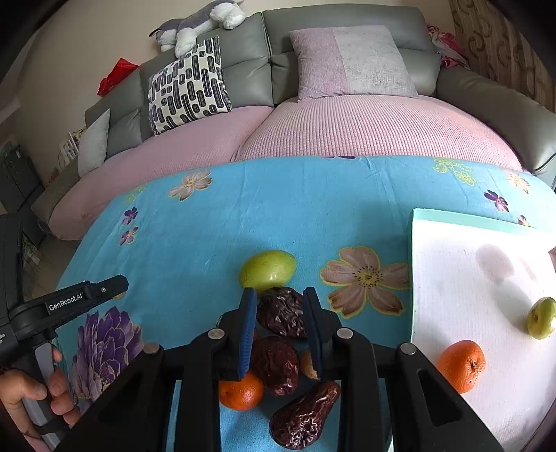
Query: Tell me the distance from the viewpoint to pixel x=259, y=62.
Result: approx. 68.2 cm
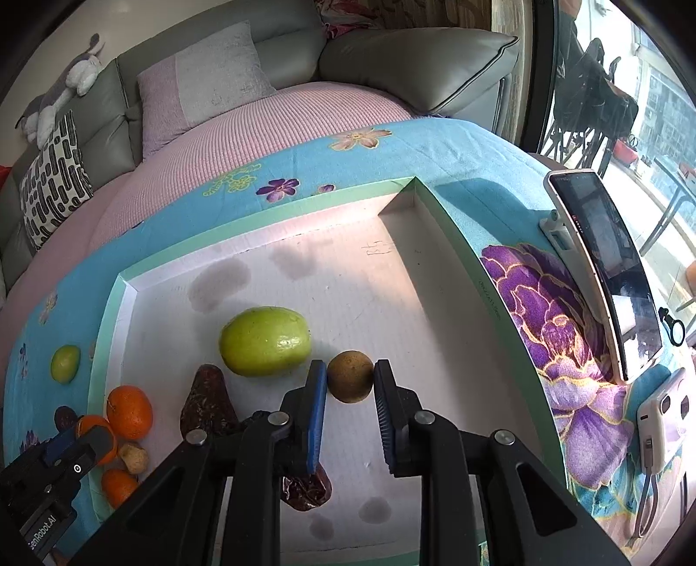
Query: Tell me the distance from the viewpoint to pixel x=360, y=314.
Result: approx. 16.5 cm
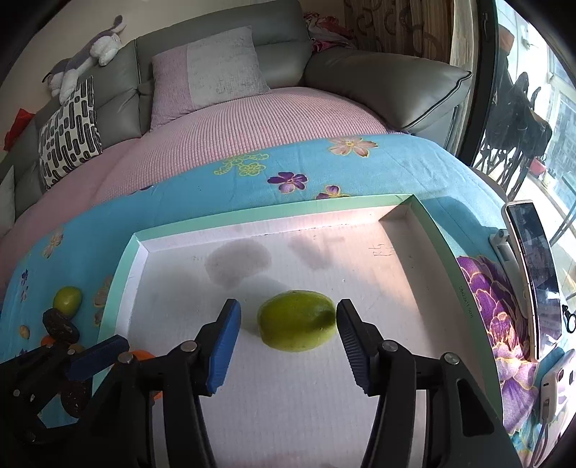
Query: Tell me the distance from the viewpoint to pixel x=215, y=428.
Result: approx. 10.8 cm
